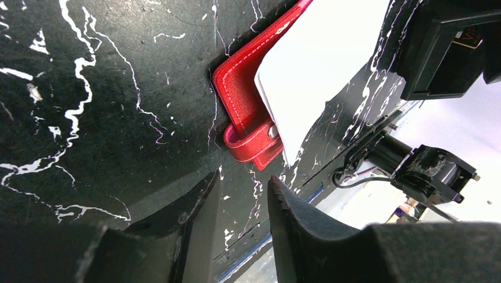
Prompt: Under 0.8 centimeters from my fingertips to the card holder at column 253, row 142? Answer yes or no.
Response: no

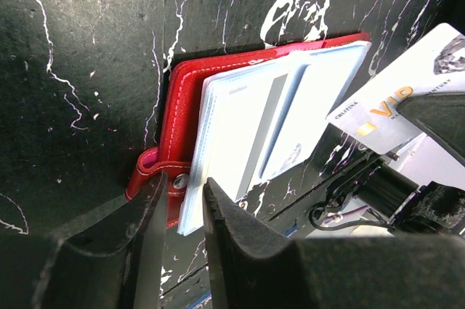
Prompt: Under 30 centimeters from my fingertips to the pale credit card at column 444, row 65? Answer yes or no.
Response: yes

